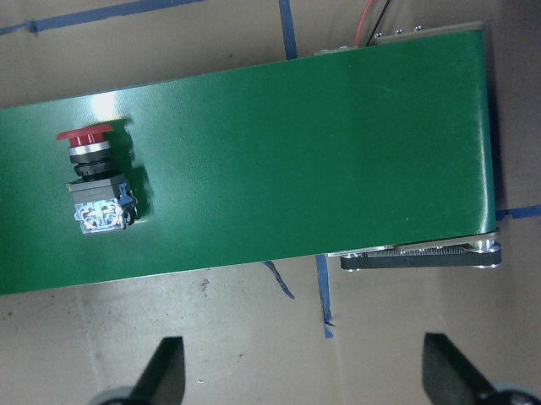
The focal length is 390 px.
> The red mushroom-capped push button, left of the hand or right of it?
Left
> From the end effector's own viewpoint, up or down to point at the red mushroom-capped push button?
Up
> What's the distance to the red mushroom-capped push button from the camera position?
11.6 inches
